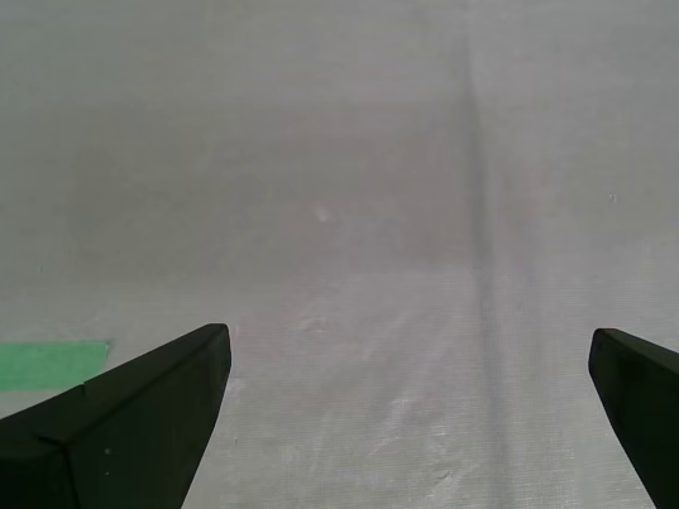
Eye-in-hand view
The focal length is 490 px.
Figure out whether the spot at [618, 426] or the spot at [297, 484] is nearer the camera.
The spot at [618, 426].
Can you tell how far the spot at [254, 464] is from the camera?
Approximately 7.8 inches.
Let me know the depth of the spot at [629, 196].
Approximately 8.8 inches.
ok so the spot at [347, 345] and the spot at [625, 15], which one is further away from the camera in this shot
The spot at [625, 15].
Camera-to-spot at [239, 294] range?
Approximately 8.3 inches.
how far is the spot at [625, 15] from the spot at [629, 196] in real life
Approximately 3.8 inches.
Now find how far the spot at [254, 464] is from the spot at [297, 484].
Approximately 0.8 inches.
